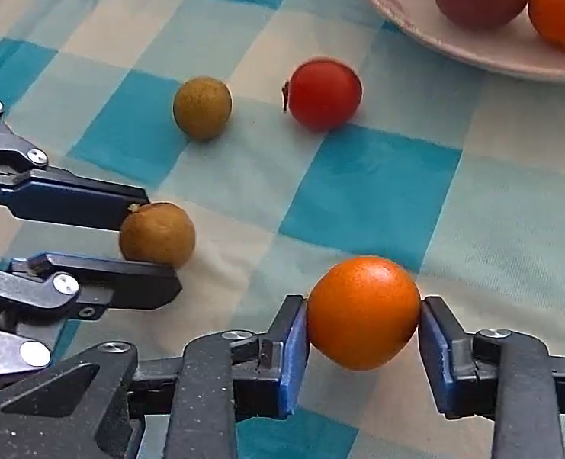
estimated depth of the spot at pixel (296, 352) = 12.0 centimeters.
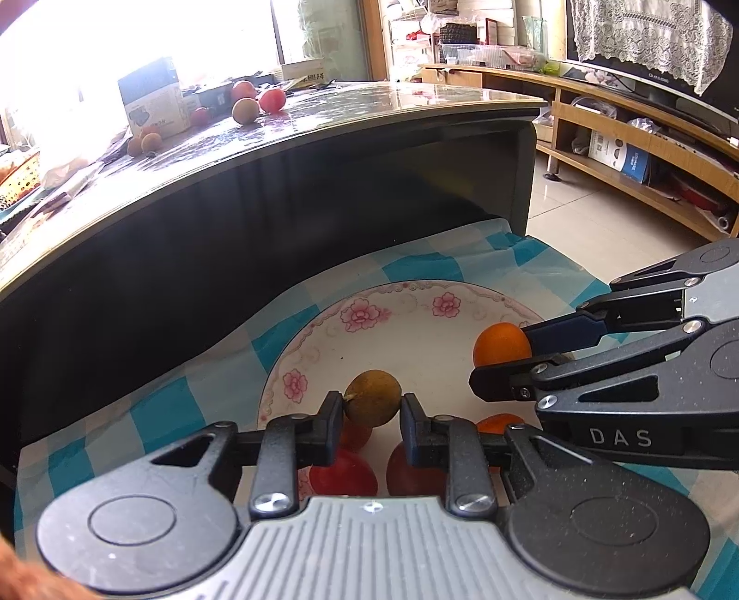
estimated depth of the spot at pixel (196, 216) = 17.5 centimeters.
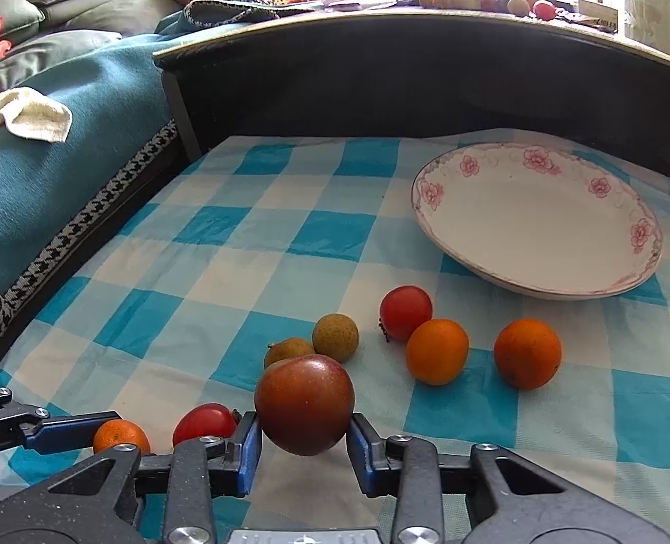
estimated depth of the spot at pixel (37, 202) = 29.0 centimeters.
